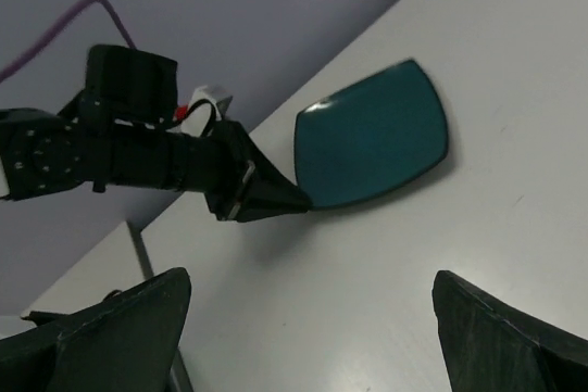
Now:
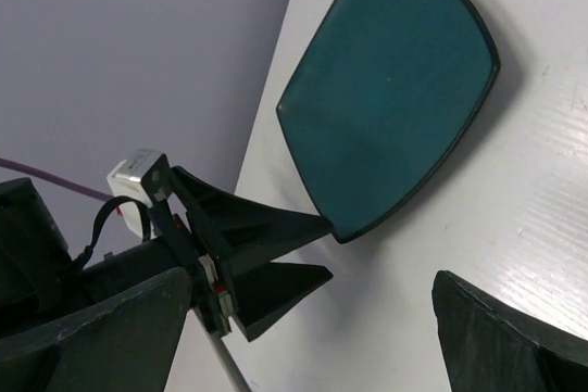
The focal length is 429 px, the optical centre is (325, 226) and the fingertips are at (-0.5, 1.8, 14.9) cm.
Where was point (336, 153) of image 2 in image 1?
[327, 157]
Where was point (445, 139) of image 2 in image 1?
[399, 179]
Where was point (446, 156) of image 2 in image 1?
[395, 188]
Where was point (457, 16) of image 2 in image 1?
[435, 120]
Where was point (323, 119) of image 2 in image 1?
[328, 134]
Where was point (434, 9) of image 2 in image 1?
[424, 110]
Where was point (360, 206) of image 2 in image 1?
[328, 193]
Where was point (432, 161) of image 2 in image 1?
[386, 187]
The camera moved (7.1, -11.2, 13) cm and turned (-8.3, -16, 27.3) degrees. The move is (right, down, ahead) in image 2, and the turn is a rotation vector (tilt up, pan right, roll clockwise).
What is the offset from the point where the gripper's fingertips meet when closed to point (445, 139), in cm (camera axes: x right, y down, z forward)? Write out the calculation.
In image 1: (399, 179)
Lens distortion: small
Without the rotation = (399, 179) rotated by (8.3, 16, -27.3) degrees = (482, 47)
Parallax in y = 47 - 139 = -92 px
Pixels from centre = 47 - 226 = -179 px
Depth = (focal length · move down - pixels from centre · move ahead) / parallax = (429 · (-11.2) - (-179) · 13) / (-92) = (-4804.8 - (-2327)) / (-92) = -2477.8 / (-92) = 26.9 cm
Right of the camera = (x - centre x) · depth / focal length = (445 - 325) · 26.9 / 429 = 7.5 cm
Down from the camera = (y - centre y) · depth / focal length = (139 - 226) · 26.9 / 429 = -5.5 cm
Offset = (right, down, depth) - fingertips = (7.5, -5.5, 26.9) - (-0.5, 1.8, 14.9) = (8.0, -7.3, 12.0) cm
Between the fingers? no
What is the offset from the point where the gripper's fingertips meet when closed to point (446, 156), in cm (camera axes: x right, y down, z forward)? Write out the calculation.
In image 1: (395, 188)
Lens distortion: small
Without the rotation = (395, 188) rotated by (8.3, 16, -27.3) degrees = (482, 59)
Parallax in y = 59 - 156 = -97 px
Pixels from centre = 59 - 226 = -167 px
Depth = (focal length · move down - pixels from centre · move ahead) / parallax = (429 · (-11.2) - (-167) · 13) / (-97) = (-4804.8 - (-2171)) / (-97) = -2633.8 / (-97) = 27.2 cm
Right of the camera = (x - centre x) · depth / focal length = (446 - 325) · 27.2 / 429 = 7.7 cm
Down from the camera = (y - centre y) · depth / focal length = (156 - 226) · 27.2 / 429 = -4.4 cm
Offset = (right, down, depth) - fingertips = (7.7, -4.4, 27.2) - (-0.5, 1.8, 14.9) = (8.2, -6.2, 12.3) cm
Between the fingers? no
